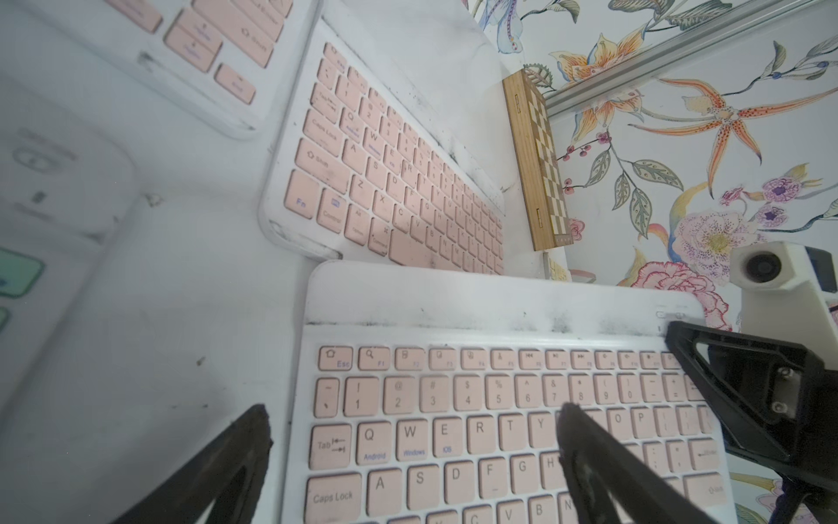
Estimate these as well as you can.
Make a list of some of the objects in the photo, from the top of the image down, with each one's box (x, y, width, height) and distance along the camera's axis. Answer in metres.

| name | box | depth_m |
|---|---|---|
| white device | [18, 0, 300, 139] | 0.116 |
| wooden chessboard | [503, 69, 70, 182] | 0.403 |

